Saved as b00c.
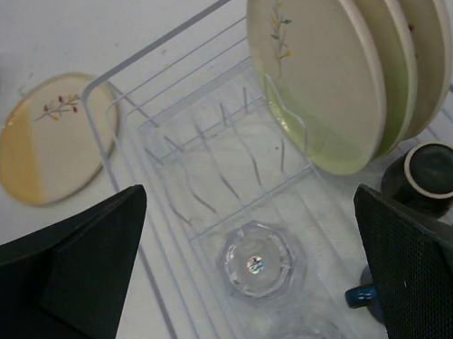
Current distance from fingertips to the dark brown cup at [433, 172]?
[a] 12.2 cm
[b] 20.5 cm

[b]

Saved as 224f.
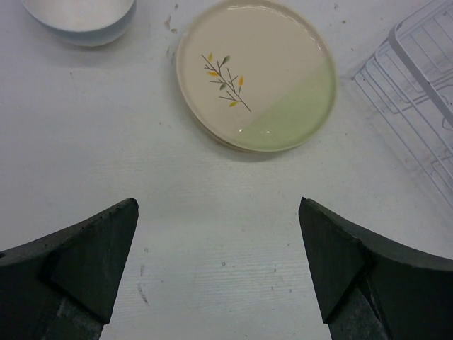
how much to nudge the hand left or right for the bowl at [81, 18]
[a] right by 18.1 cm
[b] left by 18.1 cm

[b]

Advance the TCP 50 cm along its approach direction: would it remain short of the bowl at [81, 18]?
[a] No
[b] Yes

[a]

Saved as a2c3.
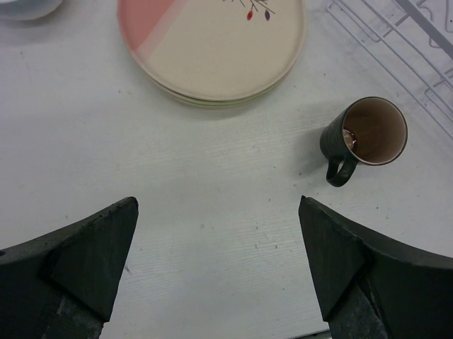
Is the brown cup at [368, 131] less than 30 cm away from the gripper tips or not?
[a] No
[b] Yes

[b]

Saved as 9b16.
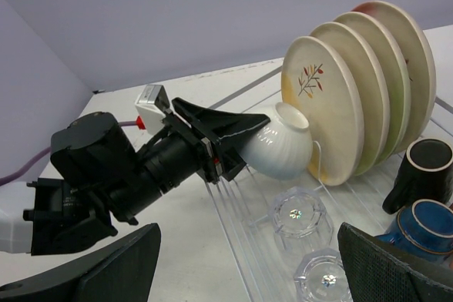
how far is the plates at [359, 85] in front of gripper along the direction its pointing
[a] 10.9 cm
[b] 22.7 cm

[b]

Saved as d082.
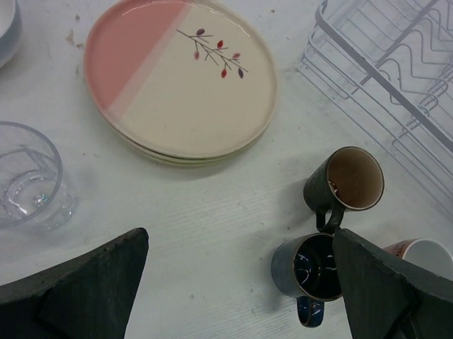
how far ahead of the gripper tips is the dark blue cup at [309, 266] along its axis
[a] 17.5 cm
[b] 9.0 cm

[b]

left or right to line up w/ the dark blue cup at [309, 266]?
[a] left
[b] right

[b]

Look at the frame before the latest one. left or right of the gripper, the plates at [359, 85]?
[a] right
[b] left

[a]

